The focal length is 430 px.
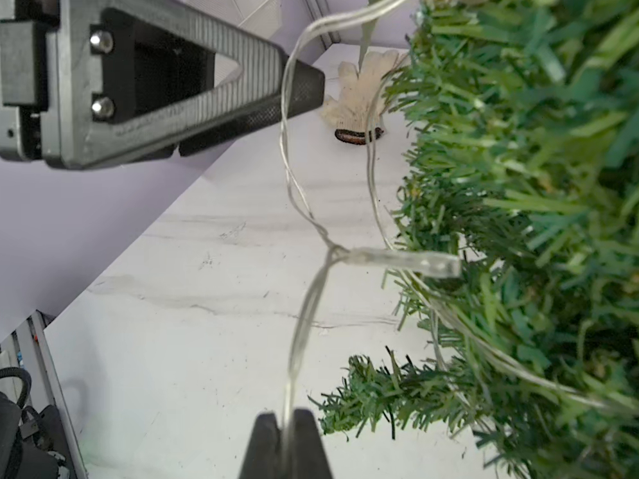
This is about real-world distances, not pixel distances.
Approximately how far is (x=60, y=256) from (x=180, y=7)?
0.66 meters

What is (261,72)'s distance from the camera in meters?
0.15

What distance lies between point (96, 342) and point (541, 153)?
644 millimetres

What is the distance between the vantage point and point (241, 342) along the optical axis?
0.50m

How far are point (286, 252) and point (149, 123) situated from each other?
0.41 meters

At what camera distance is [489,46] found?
0.09 m

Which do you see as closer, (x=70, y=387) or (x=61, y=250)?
(x=70, y=387)

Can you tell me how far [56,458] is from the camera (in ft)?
1.57

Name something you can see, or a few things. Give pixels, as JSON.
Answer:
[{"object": "string lights", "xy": [404, 266]}]

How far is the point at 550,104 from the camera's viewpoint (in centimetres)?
8.3

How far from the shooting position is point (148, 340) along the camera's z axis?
55.9 centimetres

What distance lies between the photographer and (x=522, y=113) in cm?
8.8

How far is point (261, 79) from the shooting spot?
15.0cm

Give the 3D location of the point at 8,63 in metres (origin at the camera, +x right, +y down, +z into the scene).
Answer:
(-0.116, -0.061, 0.145)

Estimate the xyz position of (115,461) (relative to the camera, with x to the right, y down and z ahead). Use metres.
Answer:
(-0.220, 0.218, 0.468)

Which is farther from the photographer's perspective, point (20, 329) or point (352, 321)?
point (20, 329)

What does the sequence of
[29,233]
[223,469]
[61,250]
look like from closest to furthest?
1. [223,469]
2. [29,233]
3. [61,250]

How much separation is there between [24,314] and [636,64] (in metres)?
0.82
